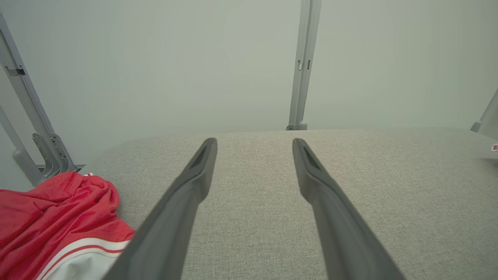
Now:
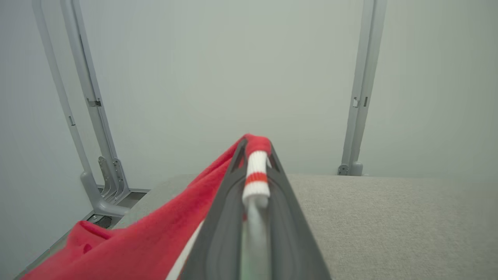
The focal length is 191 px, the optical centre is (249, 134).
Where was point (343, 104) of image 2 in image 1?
[288, 66]
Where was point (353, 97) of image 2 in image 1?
[297, 60]
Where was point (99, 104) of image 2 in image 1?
[22, 72]
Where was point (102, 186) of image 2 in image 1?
[43, 165]
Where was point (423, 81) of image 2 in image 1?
[356, 45]
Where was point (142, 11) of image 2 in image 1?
out of view
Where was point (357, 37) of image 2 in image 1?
out of view
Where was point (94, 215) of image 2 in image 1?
hidden
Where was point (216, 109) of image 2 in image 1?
[163, 74]
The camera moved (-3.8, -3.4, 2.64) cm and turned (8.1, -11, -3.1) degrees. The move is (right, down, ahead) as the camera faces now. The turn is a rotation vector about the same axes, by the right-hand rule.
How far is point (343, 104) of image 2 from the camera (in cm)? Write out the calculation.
Same point in image 1: (288, 66)
Lens distortion: small
With the camera's turn undone = (288, 66) rotated by (-8.1, 11, 3.1) degrees = (329, 95)
Parallax in x = 329 − 343 = -14 px
Pixels from centre = 329 − 249 = 80 px
Depth = (focal length × move right − pixels from centre × move ahead) / parallax = (191 × (-3.8) − 80 × 2.64) / (-14) = (-725.8 − 211.2) / (-14) = -937 / (-14) = 66.9 cm
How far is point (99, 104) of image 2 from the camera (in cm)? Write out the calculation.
Same point in image 1: (22, 72)
Lens distortion: too large to triangulate
Depth ≈ 74.8 cm
